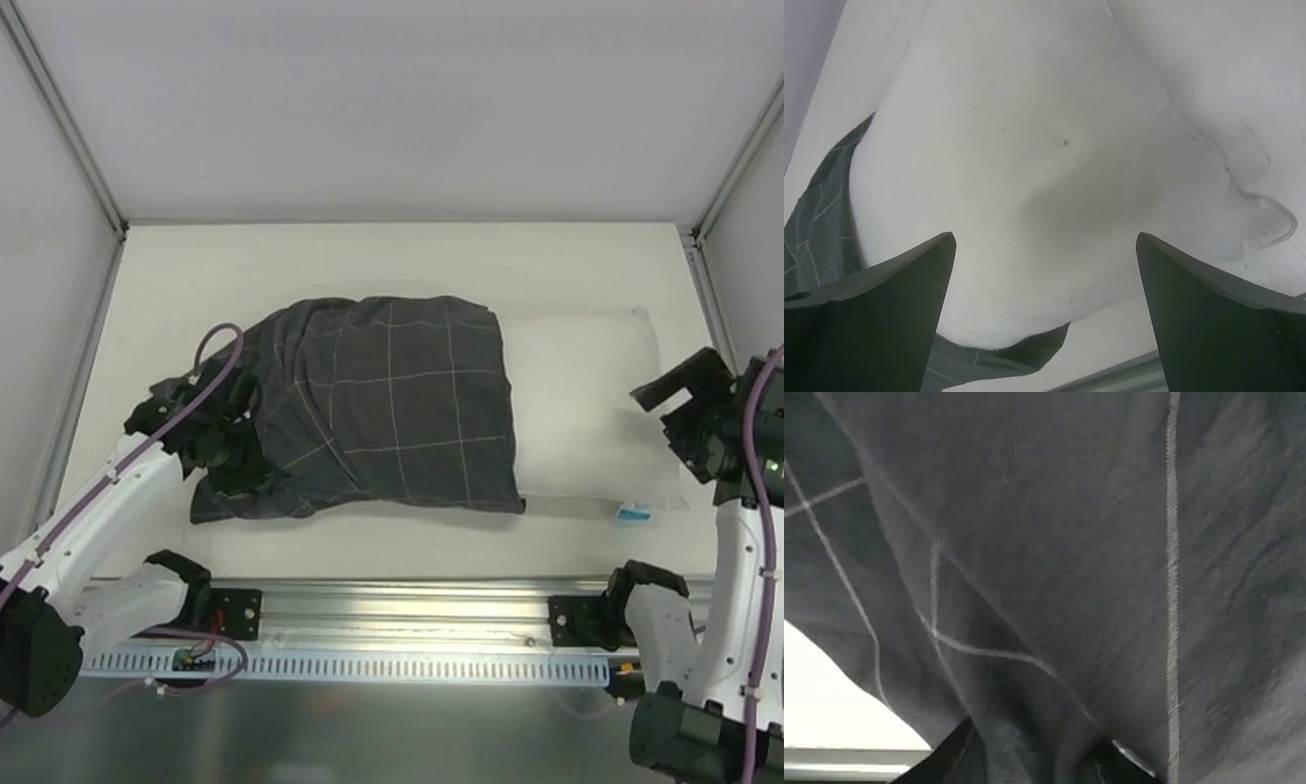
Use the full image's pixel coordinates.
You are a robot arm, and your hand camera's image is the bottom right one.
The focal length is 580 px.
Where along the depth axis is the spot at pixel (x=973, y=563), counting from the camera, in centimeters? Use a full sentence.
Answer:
In camera coordinates, the spot at pixel (x=973, y=563) has a depth of 12.0 cm.
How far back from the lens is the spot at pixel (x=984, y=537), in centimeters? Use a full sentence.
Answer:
The camera depth at the spot at pixel (x=984, y=537) is 11.7 cm.
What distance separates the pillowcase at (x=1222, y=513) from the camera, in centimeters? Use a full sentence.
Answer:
The depth of the pillowcase at (x=1222, y=513) is 11.4 cm.
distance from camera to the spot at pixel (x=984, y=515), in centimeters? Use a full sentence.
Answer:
The picture puts the spot at pixel (x=984, y=515) at a depth of 11.6 cm.
